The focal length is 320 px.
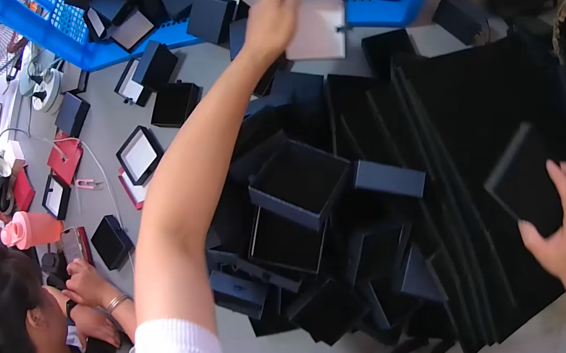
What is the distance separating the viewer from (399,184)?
35.3cm

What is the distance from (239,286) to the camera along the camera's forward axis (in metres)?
0.432

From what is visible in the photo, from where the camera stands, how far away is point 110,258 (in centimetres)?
60.6

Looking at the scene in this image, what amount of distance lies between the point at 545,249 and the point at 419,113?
0.256 metres

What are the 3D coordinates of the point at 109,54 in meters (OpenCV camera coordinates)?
(-0.437, -0.280, 0.638)

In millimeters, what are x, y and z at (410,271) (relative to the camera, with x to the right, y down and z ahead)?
(185, 145, 433)

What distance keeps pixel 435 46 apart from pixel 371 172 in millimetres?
334

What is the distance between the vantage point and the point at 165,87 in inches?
23.98

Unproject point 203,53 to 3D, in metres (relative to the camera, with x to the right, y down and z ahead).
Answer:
(-0.185, -0.260, 0.638)

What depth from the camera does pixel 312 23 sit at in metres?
0.385

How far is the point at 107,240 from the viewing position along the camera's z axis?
611 mm

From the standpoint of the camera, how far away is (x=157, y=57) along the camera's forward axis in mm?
595

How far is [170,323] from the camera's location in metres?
0.215

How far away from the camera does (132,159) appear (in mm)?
616

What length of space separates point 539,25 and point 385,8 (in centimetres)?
36.1

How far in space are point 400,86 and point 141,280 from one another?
16.30 inches
